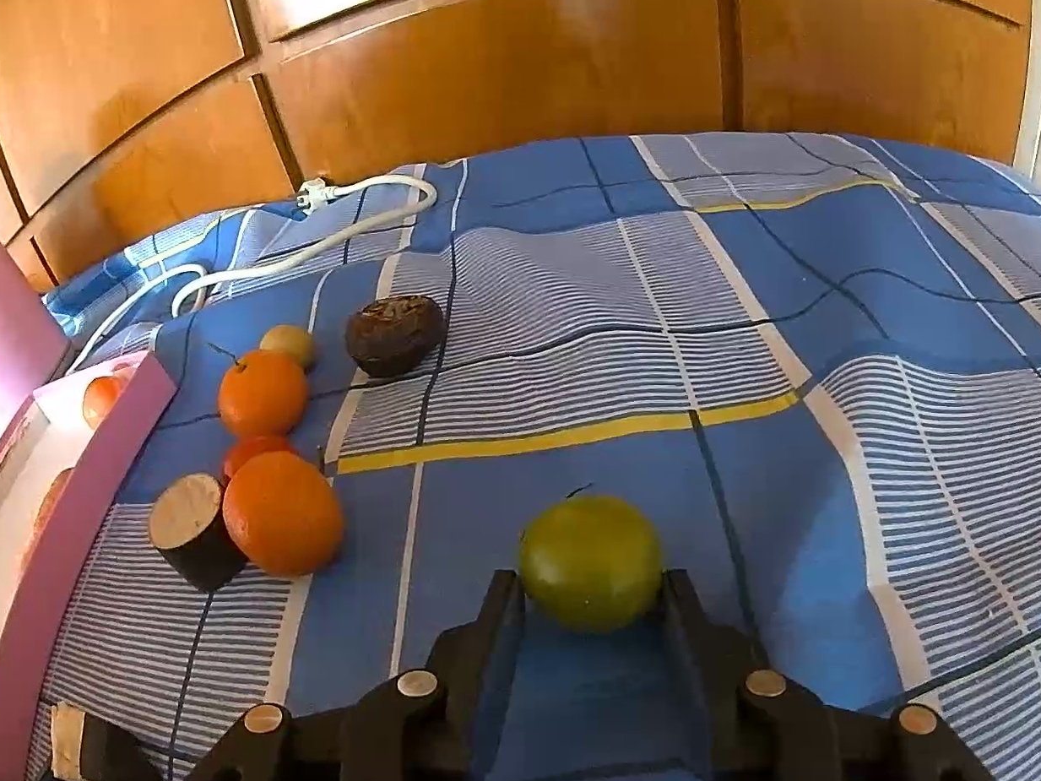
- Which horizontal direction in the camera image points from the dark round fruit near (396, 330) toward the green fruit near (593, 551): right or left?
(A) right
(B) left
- A
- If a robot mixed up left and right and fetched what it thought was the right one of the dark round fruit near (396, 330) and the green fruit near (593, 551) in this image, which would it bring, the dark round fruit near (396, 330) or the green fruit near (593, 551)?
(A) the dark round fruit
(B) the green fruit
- A
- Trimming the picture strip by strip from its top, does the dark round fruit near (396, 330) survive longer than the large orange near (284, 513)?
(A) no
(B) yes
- A
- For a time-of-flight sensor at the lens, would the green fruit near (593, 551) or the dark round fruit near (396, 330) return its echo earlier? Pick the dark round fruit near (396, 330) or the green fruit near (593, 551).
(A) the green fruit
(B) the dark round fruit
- A
